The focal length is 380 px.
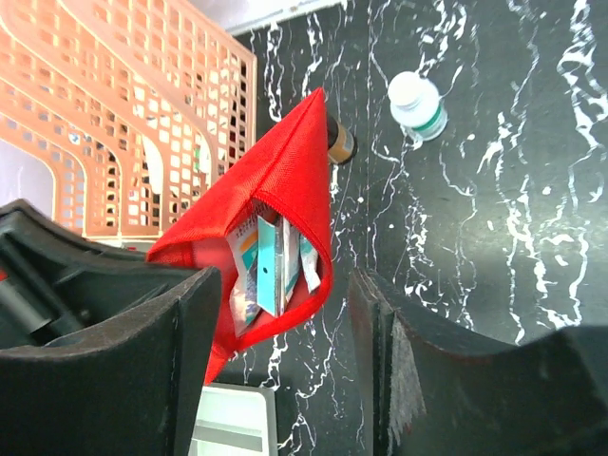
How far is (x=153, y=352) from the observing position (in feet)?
0.26

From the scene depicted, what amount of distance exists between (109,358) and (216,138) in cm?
41.6

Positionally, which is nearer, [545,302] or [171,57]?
[545,302]

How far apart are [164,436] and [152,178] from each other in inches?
20.48

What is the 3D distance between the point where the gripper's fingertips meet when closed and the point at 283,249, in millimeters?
105

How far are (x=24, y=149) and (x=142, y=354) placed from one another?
626 mm

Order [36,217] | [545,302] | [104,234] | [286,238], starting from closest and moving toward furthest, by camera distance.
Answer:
[36,217], [286,238], [545,302], [104,234]

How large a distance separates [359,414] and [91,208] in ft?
1.55

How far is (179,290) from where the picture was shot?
0.367 ft

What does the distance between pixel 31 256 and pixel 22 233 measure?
0.01m

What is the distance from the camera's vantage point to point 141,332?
0.08 m

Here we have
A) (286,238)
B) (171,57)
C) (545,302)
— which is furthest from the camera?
(171,57)

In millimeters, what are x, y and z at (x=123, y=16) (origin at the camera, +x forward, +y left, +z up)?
(337, 165, 196)

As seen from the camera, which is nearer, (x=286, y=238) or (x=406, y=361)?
(x=406, y=361)

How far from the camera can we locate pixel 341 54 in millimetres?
467

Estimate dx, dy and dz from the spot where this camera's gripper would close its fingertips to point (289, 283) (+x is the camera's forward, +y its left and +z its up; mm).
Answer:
(116, 3, -20)

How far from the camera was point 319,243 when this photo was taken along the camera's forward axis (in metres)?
0.23

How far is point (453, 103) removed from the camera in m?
0.40

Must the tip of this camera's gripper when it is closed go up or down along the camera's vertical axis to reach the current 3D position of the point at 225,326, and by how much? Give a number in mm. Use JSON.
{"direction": "down", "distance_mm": 51}

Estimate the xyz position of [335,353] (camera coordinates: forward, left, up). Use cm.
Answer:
(45.0, -3.8, -14.7)

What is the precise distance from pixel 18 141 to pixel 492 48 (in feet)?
2.08

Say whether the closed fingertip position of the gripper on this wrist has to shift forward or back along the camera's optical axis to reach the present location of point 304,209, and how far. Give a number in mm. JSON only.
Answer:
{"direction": "forward", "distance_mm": 68}

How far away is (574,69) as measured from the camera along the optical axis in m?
0.35

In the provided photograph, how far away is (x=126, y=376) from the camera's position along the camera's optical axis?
6.6 centimetres

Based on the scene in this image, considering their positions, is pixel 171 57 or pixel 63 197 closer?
pixel 171 57

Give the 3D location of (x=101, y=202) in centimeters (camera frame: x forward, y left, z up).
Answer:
(57.2, 31.4, 4.4)

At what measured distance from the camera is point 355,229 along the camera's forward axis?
1.465ft
